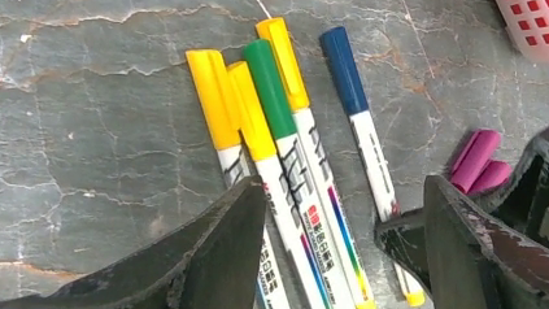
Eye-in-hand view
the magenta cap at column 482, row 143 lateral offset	77 mm to the right.
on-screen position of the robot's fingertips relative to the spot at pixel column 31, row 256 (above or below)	Above.
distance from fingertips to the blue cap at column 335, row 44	98 mm.
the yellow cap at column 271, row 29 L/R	Left.
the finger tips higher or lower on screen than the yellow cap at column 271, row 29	Lower.
